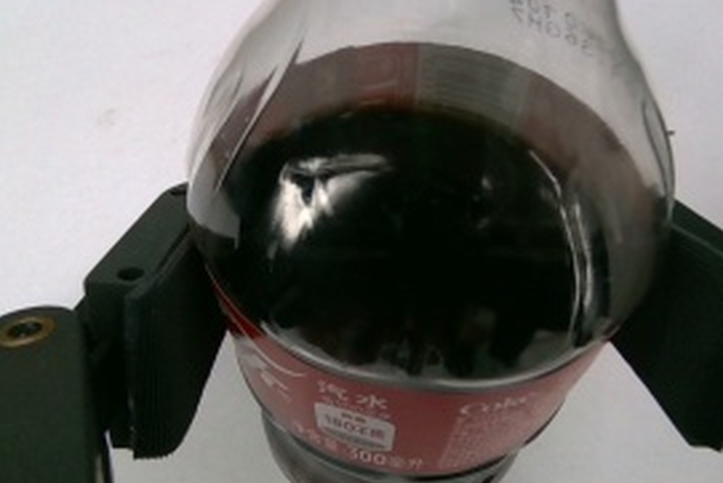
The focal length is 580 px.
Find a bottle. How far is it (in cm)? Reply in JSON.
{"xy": [428, 193], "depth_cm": 6.4}
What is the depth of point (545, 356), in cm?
6.9
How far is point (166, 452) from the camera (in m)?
0.08
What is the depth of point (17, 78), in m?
0.26
